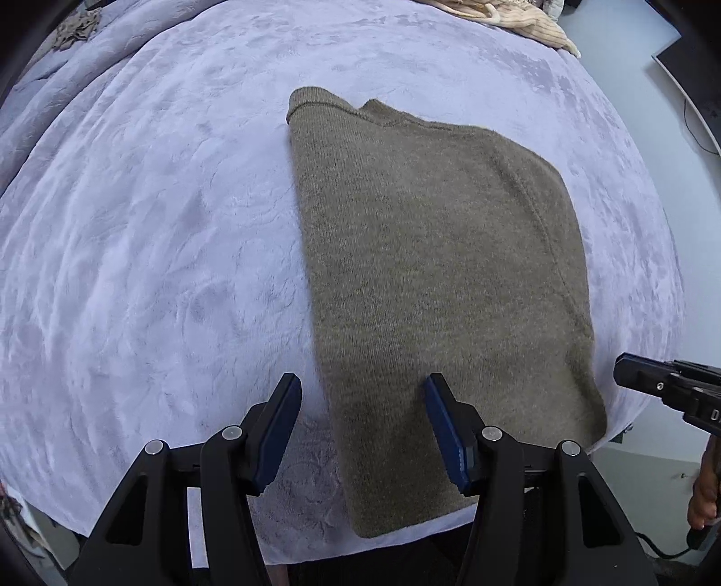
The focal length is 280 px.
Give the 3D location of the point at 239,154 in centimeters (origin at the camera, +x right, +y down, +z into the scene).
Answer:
(-9.1, -11.2, 17.0)

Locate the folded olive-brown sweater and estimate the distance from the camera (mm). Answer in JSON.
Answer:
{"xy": [432, 280], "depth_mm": 145}

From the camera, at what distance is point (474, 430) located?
0.078m

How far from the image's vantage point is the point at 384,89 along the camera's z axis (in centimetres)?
20.6

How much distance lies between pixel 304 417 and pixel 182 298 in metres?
0.109

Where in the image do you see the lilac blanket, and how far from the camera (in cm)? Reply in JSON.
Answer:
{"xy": [157, 252], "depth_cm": 15.4}

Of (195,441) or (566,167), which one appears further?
(566,167)

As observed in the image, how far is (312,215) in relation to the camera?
149mm

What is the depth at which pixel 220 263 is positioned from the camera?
15.9 centimetres

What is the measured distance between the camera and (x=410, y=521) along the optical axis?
0.396ft

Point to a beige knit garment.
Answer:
[527, 22]

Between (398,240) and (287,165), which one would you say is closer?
(398,240)

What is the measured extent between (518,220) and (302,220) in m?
0.149

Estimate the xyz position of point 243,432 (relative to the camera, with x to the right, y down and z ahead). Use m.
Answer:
(-0.036, 0.038, 0.073)

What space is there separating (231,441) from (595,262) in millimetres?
329

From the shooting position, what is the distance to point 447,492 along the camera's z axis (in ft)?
0.413

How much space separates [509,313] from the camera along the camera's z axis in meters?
0.154

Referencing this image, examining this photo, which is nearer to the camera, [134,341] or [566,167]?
[134,341]

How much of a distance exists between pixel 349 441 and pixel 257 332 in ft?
0.264

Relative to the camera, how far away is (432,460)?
12.8 centimetres
